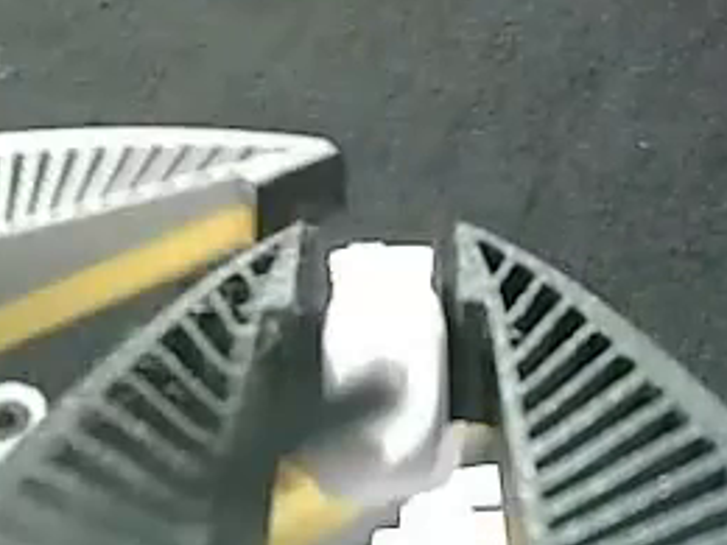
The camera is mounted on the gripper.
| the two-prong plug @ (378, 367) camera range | 0.127 metres |
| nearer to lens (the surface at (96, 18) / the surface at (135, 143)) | the surface at (135, 143) |
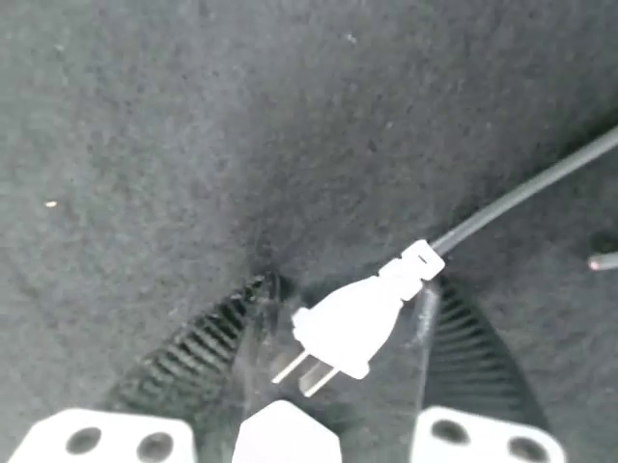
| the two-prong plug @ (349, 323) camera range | 0.125 metres |
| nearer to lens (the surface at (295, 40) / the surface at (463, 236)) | the surface at (295, 40) |
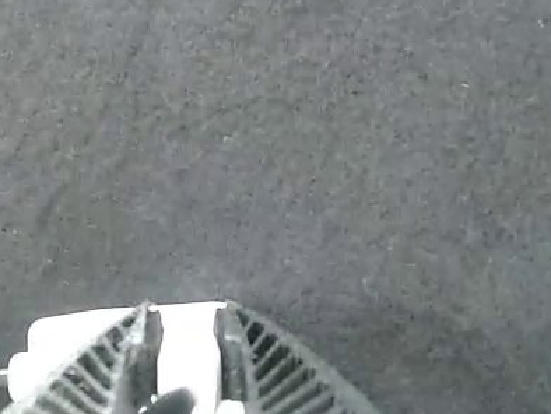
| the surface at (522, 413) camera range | 0.154 metres |
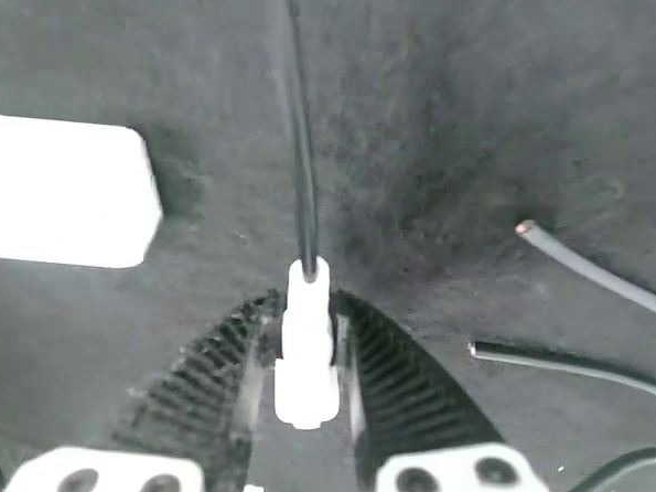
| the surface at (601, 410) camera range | 0.192 metres |
